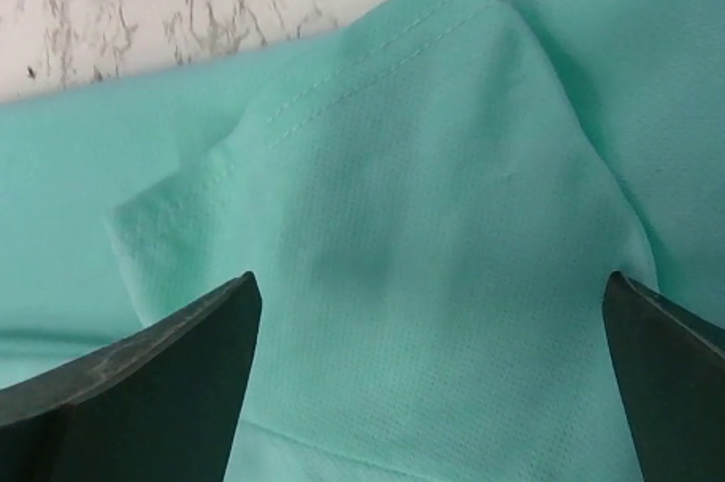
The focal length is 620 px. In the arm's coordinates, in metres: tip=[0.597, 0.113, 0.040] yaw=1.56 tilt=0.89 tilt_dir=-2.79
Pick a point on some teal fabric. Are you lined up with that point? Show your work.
Teal fabric: at (432, 176)
Where the gripper would land if it went straight down: (453, 282)
Error right in the picture ≈ -0.006 m
Error up in the picture ≈ 0.028 m
Picture right, in the arm's axes = (cos(yaw), sin(yaw)) = (cos(1.56), sin(1.56)) = (0.011, 1.000)
Picture up, in the arm's axes = (-sin(yaw), cos(yaw)) = (-1.000, 0.011)
Move = error right × picture right + error up × picture up = -0.006 × (0.011, 1.000) + 0.028 × (-1.000, 0.011) = (-0.028, -0.006) m
Target = tip + move = (0.597, 0.113) + (-0.028, -0.006) = (0.569, 0.107) m
Distance to move = √((-0.028)² + (-0.006)²) = 0.029 m
Lined up (within 0.02 m)? 0.029 ≥ 0.02, so no
